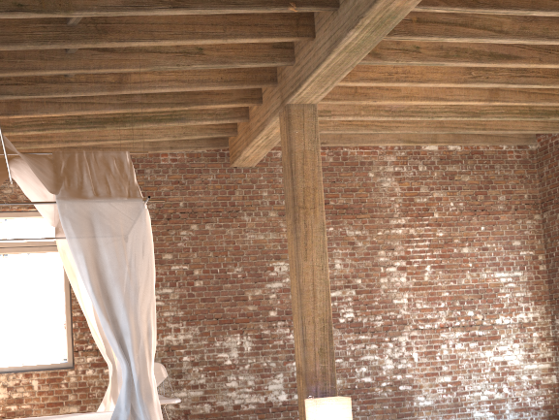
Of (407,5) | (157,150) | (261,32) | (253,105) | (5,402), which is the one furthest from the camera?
(157,150)

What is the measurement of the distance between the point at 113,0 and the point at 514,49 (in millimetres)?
3929

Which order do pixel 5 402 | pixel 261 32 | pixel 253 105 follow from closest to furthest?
pixel 261 32
pixel 253 105
pixel 5 402

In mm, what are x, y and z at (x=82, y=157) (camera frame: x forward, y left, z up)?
(7039, 1614, 425)

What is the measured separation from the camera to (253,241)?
10.2 m

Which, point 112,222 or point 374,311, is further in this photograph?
point 374,311

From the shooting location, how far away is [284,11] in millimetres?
6279

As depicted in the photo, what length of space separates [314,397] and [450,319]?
379cm

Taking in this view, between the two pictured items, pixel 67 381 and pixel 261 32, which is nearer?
pixel 261 32

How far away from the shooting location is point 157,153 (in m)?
10.1

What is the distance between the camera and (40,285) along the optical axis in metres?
9.55

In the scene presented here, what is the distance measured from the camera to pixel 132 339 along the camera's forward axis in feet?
20.3

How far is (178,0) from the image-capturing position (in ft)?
19.8

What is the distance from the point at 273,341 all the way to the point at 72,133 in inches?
130

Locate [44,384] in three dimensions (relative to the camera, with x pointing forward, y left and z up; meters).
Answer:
(9.28, 2.59, -1.92)

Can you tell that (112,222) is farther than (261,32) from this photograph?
No

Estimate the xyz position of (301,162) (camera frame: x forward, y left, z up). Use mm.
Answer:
(7701, -197, 420)

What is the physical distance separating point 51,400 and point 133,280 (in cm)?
369

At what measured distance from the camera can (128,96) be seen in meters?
8.24

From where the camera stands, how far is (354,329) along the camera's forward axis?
33.8 feet

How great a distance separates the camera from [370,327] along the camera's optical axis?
10373 millimetres

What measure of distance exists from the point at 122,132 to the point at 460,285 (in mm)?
4607

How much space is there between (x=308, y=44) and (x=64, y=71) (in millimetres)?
1978
